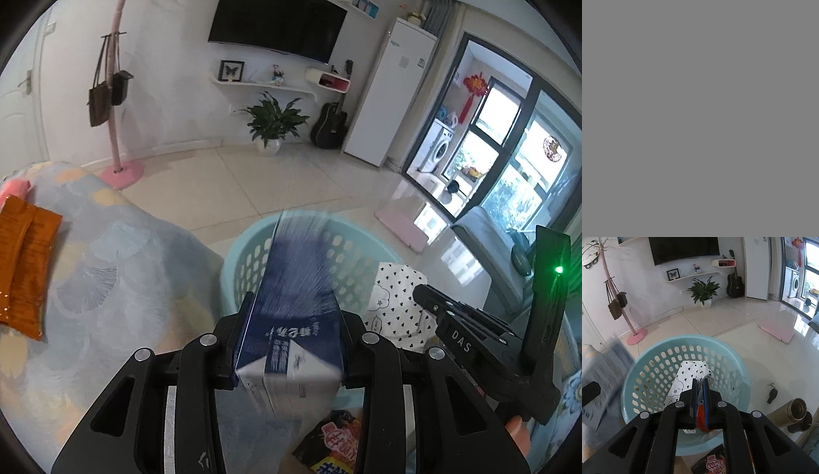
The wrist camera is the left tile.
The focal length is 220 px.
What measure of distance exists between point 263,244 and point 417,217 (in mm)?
964

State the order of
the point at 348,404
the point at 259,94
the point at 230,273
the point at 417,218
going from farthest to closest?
the point at 259,94, the point at 417,218, the point at 230,273, the point at 348,404

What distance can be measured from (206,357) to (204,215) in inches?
47.86

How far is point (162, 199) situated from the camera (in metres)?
1.170

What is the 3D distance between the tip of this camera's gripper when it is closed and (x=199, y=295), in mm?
76

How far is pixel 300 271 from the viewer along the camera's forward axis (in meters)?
0.107

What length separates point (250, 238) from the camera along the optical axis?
0.873 feet

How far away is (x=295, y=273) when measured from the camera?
0.349 ft

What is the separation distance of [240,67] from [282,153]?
86.7 cm

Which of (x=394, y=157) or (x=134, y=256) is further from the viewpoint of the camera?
(x=394, y=157)

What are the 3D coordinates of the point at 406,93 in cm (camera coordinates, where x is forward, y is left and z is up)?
(164.3, -114.1, 145.3)

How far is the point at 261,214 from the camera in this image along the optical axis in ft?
4.288

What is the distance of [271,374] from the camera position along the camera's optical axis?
0.065 meters

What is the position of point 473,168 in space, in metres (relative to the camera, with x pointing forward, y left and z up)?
(2.460, -2.791, 1.120)

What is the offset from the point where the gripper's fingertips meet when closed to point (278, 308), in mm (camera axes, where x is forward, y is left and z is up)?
(-39, 5, 7)

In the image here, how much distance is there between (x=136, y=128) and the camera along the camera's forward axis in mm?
1194

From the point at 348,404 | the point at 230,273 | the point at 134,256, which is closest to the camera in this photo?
the point at 134,256

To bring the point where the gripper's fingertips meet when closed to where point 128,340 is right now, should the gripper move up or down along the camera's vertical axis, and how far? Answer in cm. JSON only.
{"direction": "down", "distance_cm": 2.2}

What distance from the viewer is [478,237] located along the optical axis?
0.995 metres

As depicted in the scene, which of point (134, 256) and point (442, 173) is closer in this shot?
point (134, 256)

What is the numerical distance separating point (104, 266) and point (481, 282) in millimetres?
1285

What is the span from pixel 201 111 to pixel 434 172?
11.363ft

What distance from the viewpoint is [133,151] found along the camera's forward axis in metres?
1.302

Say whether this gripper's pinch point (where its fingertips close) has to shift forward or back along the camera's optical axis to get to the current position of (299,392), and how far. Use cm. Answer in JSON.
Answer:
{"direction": "back", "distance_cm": 6.1}

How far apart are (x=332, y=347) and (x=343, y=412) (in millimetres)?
390

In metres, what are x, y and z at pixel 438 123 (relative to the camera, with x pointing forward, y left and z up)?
(2.247, -1.985, 1.595)

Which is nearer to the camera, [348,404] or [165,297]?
[165,297]
